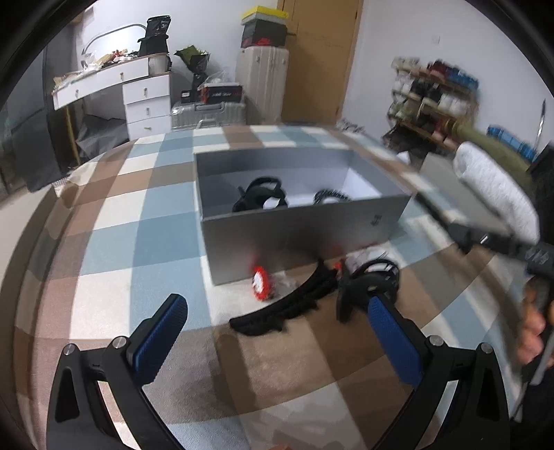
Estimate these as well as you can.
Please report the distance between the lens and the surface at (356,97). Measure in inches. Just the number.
69.7

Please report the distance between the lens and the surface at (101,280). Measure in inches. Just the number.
5.3

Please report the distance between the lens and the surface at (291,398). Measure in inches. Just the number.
4.0

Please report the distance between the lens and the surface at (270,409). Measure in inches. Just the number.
3.7

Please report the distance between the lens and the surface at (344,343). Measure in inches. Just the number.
5.2

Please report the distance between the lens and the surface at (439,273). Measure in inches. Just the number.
7.4

